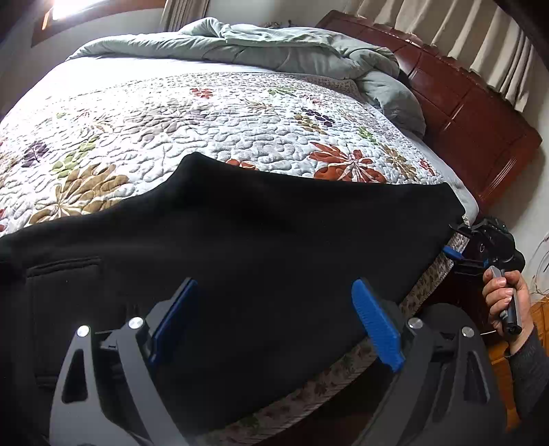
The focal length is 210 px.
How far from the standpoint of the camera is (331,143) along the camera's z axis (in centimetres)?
37.4

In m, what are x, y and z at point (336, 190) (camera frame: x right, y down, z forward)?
(0.081, -0.047, 0.272)

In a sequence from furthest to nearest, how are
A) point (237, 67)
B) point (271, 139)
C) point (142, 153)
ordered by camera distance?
1. point (237, 67)
2. point (271, 139)
3. point (142, 153)

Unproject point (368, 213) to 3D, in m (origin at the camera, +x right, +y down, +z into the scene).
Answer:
(0.129, -0.016, 0.273)

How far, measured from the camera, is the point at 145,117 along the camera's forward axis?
0.276 meters

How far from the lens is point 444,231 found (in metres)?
0.335

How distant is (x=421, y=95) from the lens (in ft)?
2.636

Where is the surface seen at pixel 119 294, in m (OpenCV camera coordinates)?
(-0.112, 0.049, 0.114)

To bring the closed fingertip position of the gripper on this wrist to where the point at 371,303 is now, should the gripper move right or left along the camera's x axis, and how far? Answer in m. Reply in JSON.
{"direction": "right", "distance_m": 0.048}

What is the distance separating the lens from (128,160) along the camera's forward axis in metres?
0.210

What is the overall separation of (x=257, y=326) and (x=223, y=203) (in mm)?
114

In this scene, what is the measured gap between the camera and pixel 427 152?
695mm

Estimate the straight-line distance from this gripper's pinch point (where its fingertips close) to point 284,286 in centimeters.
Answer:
4.5

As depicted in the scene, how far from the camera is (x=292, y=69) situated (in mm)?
704

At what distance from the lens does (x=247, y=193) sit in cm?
20.5

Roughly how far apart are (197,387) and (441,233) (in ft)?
1.474

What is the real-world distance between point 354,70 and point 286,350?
1011 millimetres

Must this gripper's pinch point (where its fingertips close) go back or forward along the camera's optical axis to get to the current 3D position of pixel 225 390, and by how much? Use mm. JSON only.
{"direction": "back", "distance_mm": 25}

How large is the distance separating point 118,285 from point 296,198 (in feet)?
0.639

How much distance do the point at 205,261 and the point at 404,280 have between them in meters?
0.221

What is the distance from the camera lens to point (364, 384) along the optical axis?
0.147 metres

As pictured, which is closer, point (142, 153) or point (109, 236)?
point (109, 236)

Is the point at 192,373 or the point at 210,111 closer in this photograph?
the point at 192,373

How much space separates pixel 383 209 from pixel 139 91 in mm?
591

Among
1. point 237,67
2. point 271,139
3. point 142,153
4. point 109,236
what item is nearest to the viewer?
point 109,236

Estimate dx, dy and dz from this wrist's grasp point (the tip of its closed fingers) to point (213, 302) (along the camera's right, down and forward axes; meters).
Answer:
(-0.046, 0.022, 0.014)

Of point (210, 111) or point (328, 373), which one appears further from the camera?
point (210, 111)
